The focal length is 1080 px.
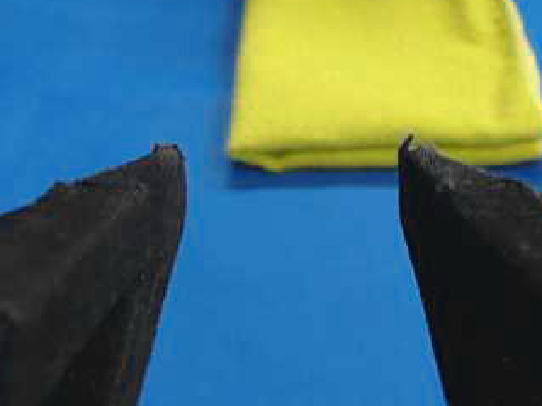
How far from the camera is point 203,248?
0.450 meters

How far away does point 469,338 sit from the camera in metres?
0.123

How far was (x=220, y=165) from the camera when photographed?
486 mm

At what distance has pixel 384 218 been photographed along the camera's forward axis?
46.1 cm

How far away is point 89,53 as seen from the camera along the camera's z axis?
548 mm

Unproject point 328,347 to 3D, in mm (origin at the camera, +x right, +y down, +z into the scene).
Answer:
(22, 54, 413)

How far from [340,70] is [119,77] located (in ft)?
0.362

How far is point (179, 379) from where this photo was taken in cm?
40.4

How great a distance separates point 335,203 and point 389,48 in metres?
0.102

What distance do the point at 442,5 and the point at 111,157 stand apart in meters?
0.192

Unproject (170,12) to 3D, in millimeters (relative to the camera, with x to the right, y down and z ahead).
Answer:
(-54, -102, 573)

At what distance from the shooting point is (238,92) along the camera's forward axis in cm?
49.7

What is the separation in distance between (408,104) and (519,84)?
0.053 m

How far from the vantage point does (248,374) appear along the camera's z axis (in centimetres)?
40.6

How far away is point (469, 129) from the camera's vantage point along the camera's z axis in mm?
473

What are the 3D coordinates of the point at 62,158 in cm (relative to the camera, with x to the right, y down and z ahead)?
(-9.5, -2.0, 49.1)

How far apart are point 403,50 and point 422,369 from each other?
18.3 cm

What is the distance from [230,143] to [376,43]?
105 millimetres

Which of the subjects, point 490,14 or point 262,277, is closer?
point 262,277

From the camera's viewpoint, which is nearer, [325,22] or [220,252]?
[220,252]
